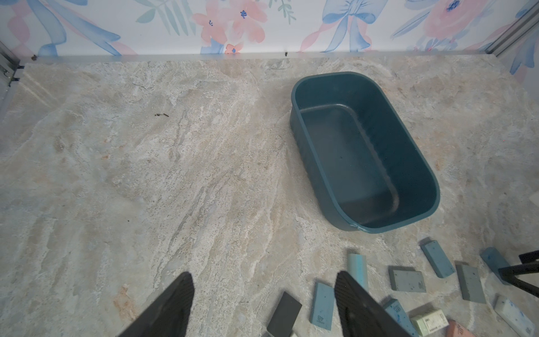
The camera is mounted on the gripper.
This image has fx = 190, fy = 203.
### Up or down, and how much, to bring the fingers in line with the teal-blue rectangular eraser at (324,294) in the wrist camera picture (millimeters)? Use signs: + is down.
+152

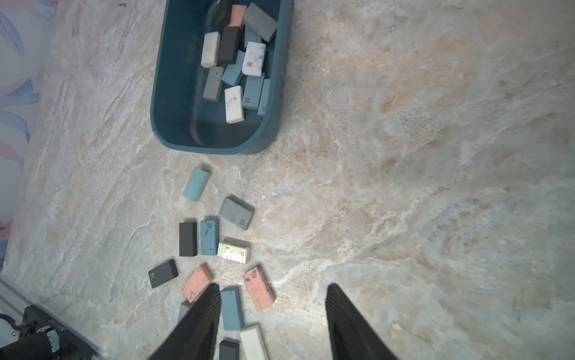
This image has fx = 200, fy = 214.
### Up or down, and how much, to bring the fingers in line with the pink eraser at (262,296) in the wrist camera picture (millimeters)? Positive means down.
+141

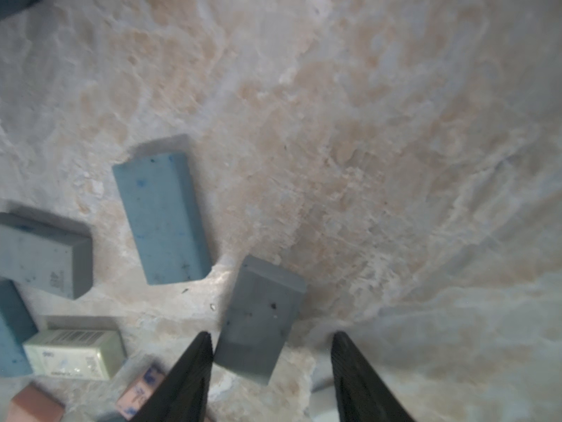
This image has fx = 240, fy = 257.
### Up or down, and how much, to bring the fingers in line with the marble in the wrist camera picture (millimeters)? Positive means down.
-73

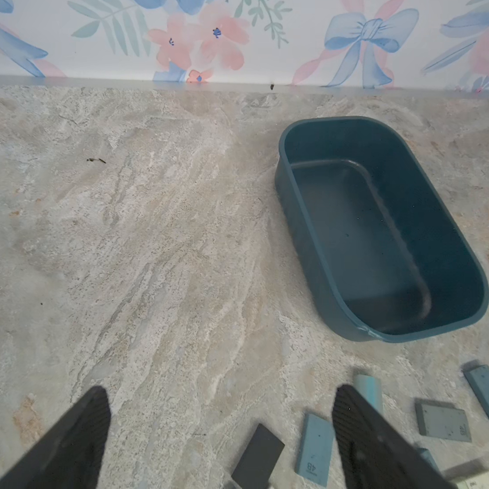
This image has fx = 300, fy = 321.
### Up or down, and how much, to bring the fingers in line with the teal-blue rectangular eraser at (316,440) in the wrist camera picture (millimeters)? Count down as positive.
+179

